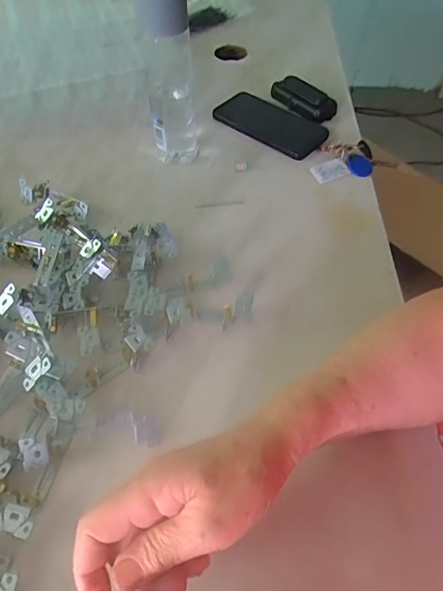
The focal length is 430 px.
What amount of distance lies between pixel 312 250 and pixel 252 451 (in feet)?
0.984

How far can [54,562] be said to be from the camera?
0.320m

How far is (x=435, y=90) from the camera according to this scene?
2.419m

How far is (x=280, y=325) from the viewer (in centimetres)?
43.3

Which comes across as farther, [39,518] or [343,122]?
[343,122]

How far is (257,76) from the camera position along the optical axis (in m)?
0.699

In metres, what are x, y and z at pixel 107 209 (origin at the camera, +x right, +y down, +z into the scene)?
(-0.145, -0.109, 0.547)

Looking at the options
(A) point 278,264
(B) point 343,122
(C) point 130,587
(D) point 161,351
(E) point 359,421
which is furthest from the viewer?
(B) point 343,122

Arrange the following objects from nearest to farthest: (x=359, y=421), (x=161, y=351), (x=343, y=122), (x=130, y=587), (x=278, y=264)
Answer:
(x=130, y=587) < (x=359, y=421) < (x=161, y=351) < (x=278, y=264) < (x=343, y=122)

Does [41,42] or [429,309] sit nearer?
[429,309]

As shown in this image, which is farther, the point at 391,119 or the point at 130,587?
the point at 391,119

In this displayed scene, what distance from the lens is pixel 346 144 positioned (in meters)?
0.596

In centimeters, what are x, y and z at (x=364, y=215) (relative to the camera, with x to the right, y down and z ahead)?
(17.7, -9.9, 53.2)

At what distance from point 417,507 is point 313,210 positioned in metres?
0.341

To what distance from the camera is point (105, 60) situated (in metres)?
0.668

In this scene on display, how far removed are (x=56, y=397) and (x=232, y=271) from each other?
0.208m

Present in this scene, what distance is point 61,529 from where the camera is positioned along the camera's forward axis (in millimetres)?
332

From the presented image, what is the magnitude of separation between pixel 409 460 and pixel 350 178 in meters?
0.370

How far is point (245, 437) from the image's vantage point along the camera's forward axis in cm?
27.6

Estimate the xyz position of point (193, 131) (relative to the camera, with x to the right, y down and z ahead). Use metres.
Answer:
(-0.039, -0.225, 0.591)

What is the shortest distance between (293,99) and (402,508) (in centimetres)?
57.3

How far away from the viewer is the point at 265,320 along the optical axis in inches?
17.08

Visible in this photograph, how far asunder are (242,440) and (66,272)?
275 millimetres
